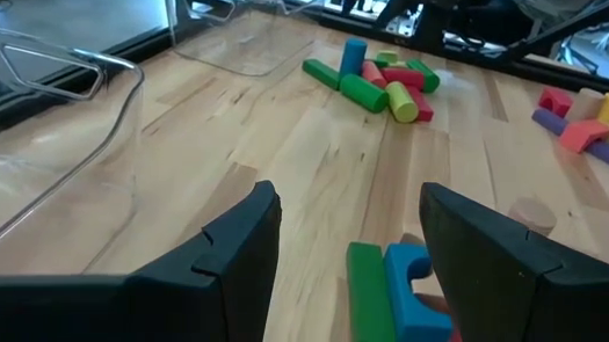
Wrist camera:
Operator: If this photo were flipped horizontally, would the blue block at (x=423, y=325) appear on the right or left side of the gripper?
[a] right
[b] left
Robot: [b]
Operator: For the quickest grab of the blue block at (x=423, y=325), should the gripper parked at the left or right edge of the picture be used?
[a] right
[b] left
Robot: [a]
